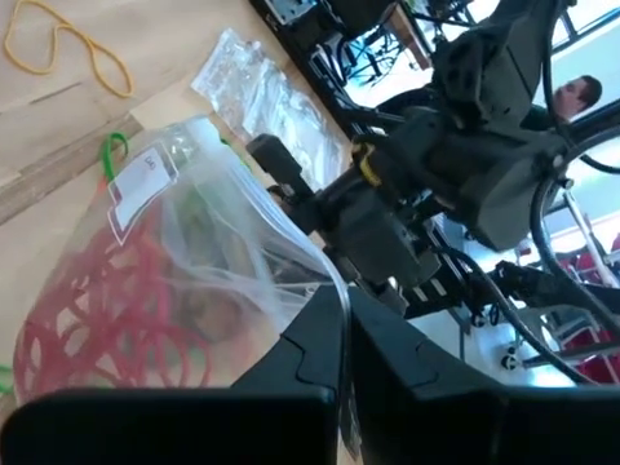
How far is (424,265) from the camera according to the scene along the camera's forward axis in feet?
0.967

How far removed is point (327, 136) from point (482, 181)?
427 mm

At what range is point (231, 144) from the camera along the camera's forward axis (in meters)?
0.457

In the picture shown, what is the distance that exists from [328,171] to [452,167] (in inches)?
13.72

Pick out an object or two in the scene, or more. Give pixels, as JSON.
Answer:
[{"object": "clear bag", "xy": [168, 279]}]

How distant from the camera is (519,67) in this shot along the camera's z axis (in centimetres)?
29.1

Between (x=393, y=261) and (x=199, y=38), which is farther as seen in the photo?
(x=199, y=38)

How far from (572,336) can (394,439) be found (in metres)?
4.149

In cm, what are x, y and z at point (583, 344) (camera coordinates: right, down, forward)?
(226.5, 92.8, 345.5)

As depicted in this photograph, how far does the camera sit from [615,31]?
319.2 cm

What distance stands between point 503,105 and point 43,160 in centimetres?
32.1

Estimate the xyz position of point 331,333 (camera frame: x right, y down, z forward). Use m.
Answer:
(0.004, 0.018, 0.076)

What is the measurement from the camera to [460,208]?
263 mm

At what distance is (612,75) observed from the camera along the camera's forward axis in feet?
10.580

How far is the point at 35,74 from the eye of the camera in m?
0.305

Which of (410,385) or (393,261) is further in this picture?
(393,261)

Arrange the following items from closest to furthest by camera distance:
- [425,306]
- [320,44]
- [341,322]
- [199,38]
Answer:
[341,322], [199,38], [320,44], [425,306]

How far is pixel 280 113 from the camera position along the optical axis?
1.853ft
